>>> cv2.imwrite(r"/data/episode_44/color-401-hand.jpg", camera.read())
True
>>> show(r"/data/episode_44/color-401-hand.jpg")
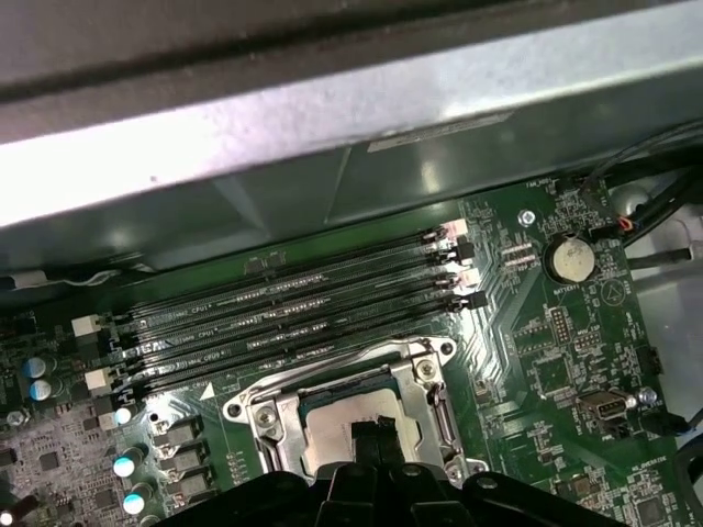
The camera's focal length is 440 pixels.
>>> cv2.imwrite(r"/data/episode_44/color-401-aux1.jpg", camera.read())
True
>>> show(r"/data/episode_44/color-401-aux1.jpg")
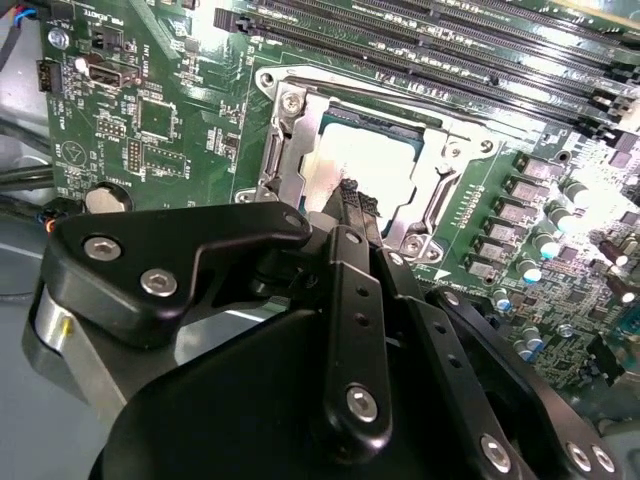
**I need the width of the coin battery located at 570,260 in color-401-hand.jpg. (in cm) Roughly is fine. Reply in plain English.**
To fit around the coin battery located at 570,260 in color-401-hand.jpg, the fingers should spread 2 cm.

